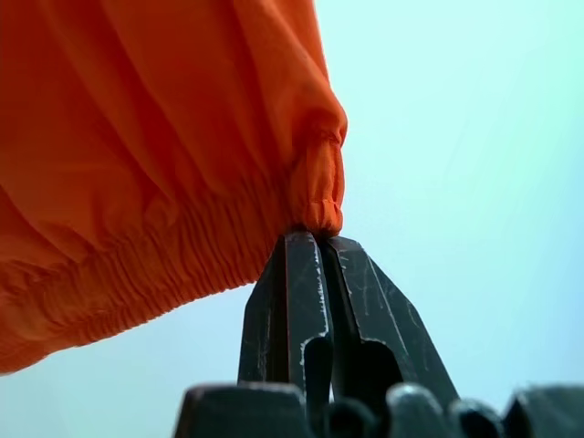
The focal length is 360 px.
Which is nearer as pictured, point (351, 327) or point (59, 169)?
point (351, 327)

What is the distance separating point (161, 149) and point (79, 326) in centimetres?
8.3

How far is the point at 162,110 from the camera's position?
0.351ft

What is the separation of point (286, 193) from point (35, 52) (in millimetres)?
92

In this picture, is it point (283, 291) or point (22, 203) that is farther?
point (22, 203)

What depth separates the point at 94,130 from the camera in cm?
11.5

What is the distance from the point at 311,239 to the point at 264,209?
1.30 inches

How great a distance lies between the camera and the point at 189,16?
0.308 ft

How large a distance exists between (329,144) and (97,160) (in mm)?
78

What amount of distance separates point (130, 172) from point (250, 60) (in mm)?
55

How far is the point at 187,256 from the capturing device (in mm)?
122

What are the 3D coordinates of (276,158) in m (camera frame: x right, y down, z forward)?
(-0.003, -0.017, 0.104)

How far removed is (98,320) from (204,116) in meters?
0.092

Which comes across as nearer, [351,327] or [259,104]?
[351,327]

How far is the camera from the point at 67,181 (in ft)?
0.391

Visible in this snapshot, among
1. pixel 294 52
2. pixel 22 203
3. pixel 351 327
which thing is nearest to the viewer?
pixel 351 327

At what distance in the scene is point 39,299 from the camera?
14.0 centimetres

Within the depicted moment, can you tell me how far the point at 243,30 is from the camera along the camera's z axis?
0.091m

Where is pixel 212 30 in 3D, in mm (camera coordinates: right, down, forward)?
(-20, -50, 95)

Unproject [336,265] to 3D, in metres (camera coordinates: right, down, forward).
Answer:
(0.010, 0.010, 0.075)

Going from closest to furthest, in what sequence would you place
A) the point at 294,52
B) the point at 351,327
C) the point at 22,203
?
1. the point at 351,327
2. the point at 294,52
3. the point at 22,203

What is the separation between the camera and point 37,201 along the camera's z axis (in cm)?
12.1

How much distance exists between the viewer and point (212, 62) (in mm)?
98
